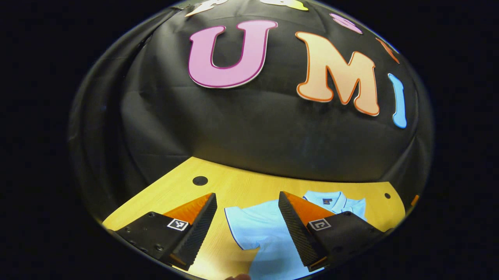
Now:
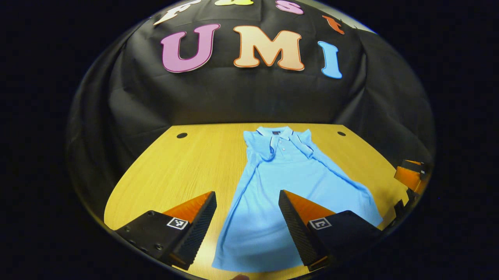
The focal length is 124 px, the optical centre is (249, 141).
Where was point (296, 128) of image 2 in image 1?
[349, 194]
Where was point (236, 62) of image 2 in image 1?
[300, 89]
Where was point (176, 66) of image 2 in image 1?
[207, 77]
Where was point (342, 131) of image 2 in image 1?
[388, 192]
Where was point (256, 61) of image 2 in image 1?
[329, 94]
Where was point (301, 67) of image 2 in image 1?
[377, 112]
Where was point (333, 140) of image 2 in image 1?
[380, 209]
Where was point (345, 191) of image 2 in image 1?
out of view
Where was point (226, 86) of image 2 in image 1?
[278, 124]
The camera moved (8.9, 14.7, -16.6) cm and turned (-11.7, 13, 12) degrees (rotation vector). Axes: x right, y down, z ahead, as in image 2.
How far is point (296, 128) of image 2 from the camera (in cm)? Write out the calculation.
Match in image 1: (349, 194)
Lens distortion: too large to triangulate
Depth by eye ≈ 59.2 cm
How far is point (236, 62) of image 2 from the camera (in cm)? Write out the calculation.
Match in image 1: (300, 89)
Lens distortion: too large to triangulate
Depth by eye ≈ 43.9 cm
